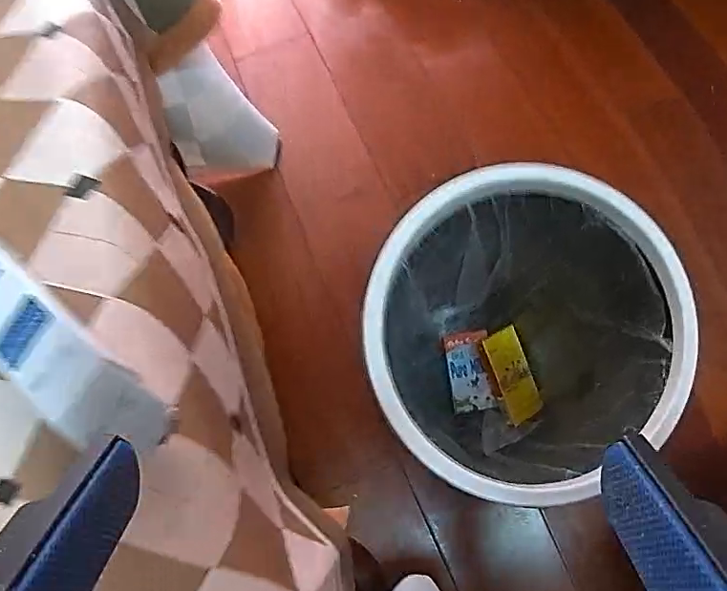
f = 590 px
The depth of the white-rimmed round bin near 682,293 exceeds that of the checked tablecloth near 56,158 by 0.138 m.
In this image, the depth of the small blue-and-yellow carton near 502,370 is roughly 0.608 m.
As for the spot at pixel 422,227 and the spot at pixel 243,193, the farther away is the spot at pixel 243,193.
